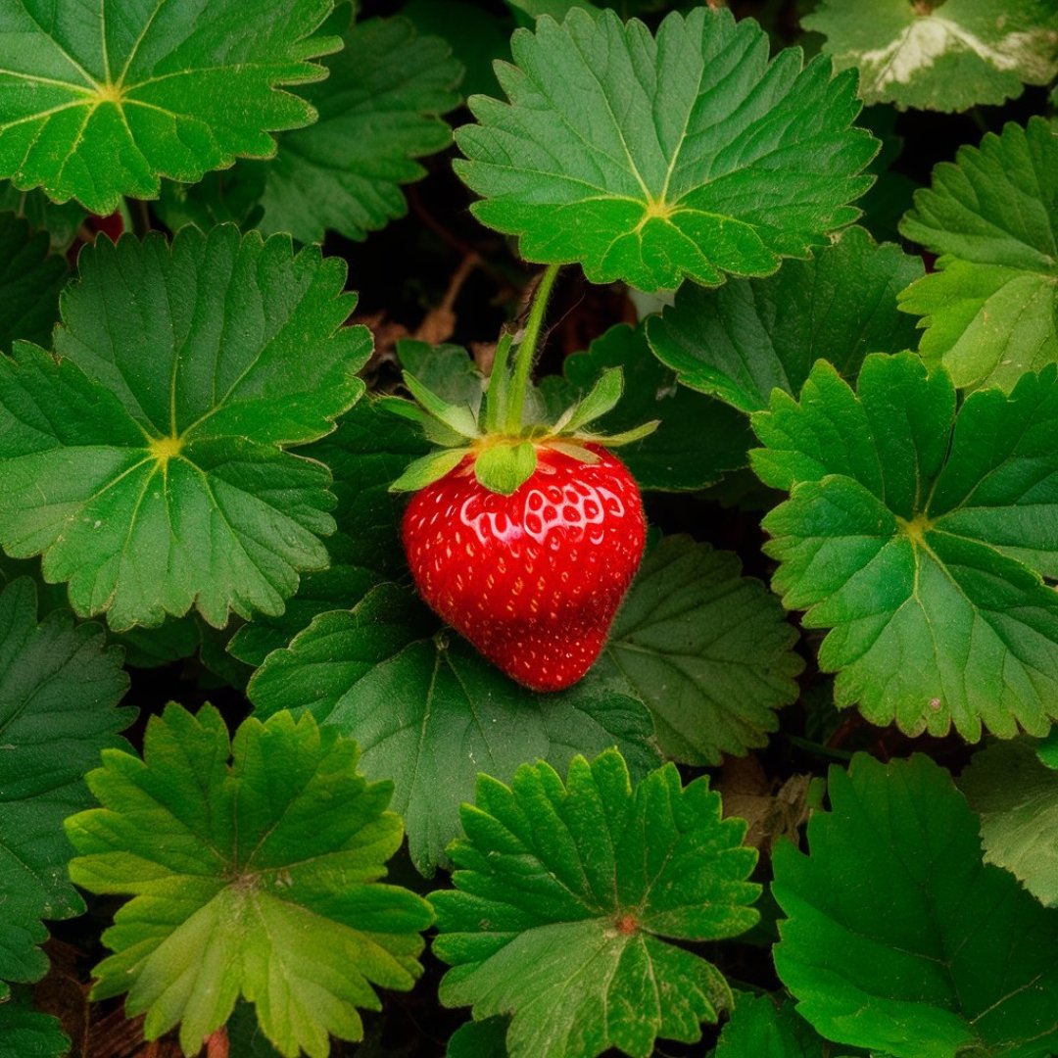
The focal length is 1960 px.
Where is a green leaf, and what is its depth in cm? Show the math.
Location: (664, 150)
Endpoints: (458, 141), (871, 157)
Size in pixels = √((871 - 458)² + (157 - 141)²) = 413 px
Real size ≈ 5.2 cm
Depth = focal length × real size / size in pixels = 1960 × 5.2 / 413 = 24.7 cm
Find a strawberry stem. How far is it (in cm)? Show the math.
Location: (529, 349)
Endpoints: (507, 432), (548, 264)
Size in pixels = √((548 - 507)² + (432 - 264)²) = 173 px
Real size ≈ 2.1 cm
Depth = focal length × real size / size in pixels = 1960 × 2.1 / 173 = 23.8 cm
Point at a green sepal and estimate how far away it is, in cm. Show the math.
Location: (422, 421)
Endpoints: (379, 397), (461, 444)
Size in pixels = √((461 - 379)² + (444 - 397)²) = 95 px
Real size ≈ 1.2 cm
Depth = focal length × real size / size in pixels = 1960 × 1.2 / 95 = 24.8 cm
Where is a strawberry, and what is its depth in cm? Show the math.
Location: (523, 516)
Endpoints: (545, 272), (548, 688)
Size in pixels = √((548 - 545)² + (688 - 272)²) = 416 px
Real size ≈ 5.0 cm
Depth = focal length × real size / size in pixels = 1960 × 5.0 / 416 = 23.6 cm
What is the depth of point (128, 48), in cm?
25.0
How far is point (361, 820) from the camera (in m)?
0.22
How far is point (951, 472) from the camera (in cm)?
23.6
